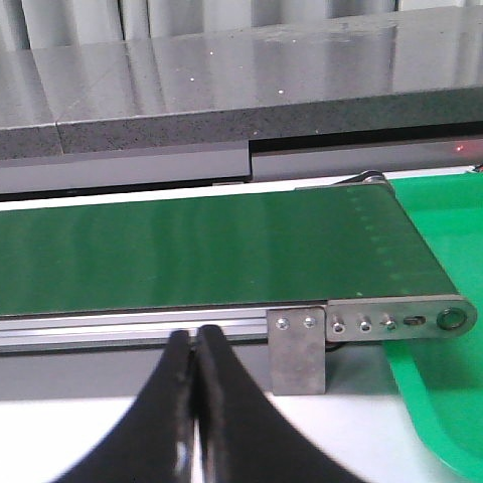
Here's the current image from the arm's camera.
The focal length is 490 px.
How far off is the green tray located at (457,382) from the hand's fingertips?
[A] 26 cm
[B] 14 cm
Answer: [A]
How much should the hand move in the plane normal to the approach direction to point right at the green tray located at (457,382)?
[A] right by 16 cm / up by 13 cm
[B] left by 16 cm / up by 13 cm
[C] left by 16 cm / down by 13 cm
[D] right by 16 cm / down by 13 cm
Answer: [D]
